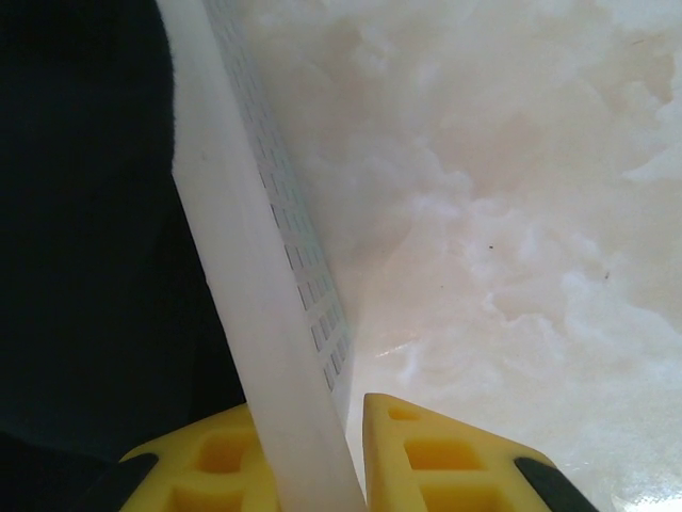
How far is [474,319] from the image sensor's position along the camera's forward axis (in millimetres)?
148

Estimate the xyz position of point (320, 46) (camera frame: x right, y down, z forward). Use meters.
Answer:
(-0.005, -0.081, 0.158)

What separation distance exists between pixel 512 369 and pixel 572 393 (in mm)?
20

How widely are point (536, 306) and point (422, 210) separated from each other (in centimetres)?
5.0

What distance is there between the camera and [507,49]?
13.4cm

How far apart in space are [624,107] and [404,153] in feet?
0.22

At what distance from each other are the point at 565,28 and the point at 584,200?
5.3 centimetres

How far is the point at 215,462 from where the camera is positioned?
7.1cm

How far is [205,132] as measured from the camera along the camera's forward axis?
6.5cm

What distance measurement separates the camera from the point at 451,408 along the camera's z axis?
155 millimetres

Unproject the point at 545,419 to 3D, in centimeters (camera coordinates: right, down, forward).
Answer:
(7.3, 5.5, 14.3)

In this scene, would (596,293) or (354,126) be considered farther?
(354,126)

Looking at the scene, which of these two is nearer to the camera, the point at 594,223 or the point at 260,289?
the point at 260,289

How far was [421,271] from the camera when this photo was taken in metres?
0.15

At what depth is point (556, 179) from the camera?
133 mm

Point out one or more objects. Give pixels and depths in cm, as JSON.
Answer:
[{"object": "white basket", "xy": [250, 256], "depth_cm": 6.3}]

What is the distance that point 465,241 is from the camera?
0.480 ft

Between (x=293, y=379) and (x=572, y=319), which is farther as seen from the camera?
(x=572, y=319)
